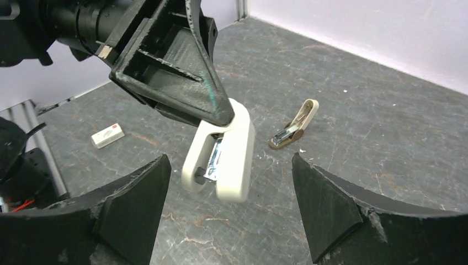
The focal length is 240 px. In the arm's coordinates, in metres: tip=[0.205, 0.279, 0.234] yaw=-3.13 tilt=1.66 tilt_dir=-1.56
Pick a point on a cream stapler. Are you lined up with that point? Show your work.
Cream stapler: at (221, 157)
Spot straight below the gripper: (230, 160)
Error right in the image ≈ -0.006 m
Error up in the image ≈ 0.000 m
Image right, in the arm's axes = (cos(yaw), sin(yaw)) = (cos(-3.13), sin(-3.13)) = (-1.000, -0.012)
Image up, in the arm's axes = (-sin(yaw), cos(yaw)) = (0.012, -1.000)
Move = error right × image right + error up × image up = -0.006 × (-1.000, -0.012) + 0.000 × (0.012, -1.000) = (0.006, 0.000) m
New position = tip + move = (0.205, 0.279) + (0.006, 0.000) = (0.211, 0.279) m
Distance to move = √(0.006² + 0.000²) = 0.006 m
Lined up (within 0.02 m)? 0.006 < 0.02, so yes
